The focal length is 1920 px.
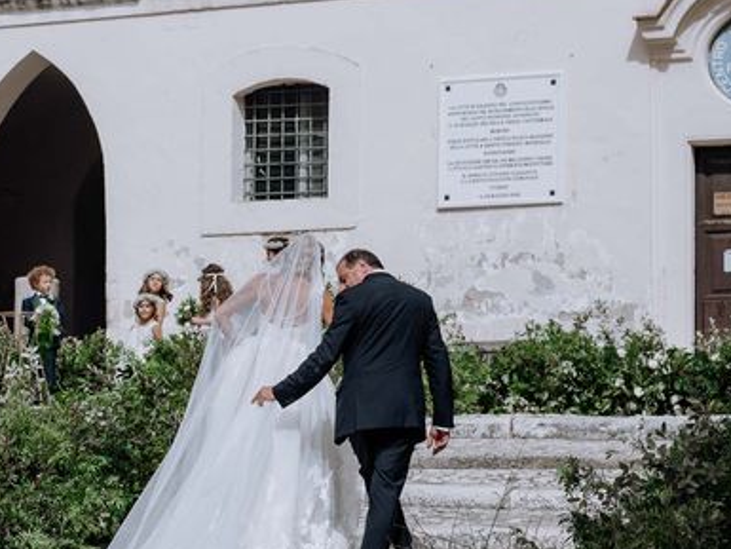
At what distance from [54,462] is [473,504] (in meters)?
2.59

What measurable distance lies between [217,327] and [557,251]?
7367 millimetres

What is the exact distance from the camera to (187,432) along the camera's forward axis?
9.92m

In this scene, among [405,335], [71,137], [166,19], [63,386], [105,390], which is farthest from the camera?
[71,137]

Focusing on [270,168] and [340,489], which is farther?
[270,168]

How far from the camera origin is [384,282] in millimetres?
9701

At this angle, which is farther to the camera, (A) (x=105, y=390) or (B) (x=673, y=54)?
(B) (x=673, y=54)

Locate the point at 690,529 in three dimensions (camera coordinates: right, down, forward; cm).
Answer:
(125, 98, 743)

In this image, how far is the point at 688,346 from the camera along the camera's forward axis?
16647 millimetres

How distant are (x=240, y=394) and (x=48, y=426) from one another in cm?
133

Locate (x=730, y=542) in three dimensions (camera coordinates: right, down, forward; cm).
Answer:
(142, 105, 756)

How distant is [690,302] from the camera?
16981 millimetres

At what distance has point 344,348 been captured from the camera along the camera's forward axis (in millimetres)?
9659

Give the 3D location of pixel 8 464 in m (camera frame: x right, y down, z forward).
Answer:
(-1.95, 1.04, 10.40)

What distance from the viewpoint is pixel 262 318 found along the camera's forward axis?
10328 millimetres

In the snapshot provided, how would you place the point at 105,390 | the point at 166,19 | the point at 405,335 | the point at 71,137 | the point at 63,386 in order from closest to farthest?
the point at 405,335 → the point at 105,390 → the point at 63,386 → the point at 166,19 → the point at 71,137

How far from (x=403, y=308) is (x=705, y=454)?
1937 millimetres

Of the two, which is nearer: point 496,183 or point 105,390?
point 105,390

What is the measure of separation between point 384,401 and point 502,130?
8.47m

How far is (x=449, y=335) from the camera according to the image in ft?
56.8

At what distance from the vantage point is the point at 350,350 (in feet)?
31.7

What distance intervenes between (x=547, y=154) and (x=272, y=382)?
7.79 meters

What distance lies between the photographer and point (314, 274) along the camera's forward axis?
10.4 metres
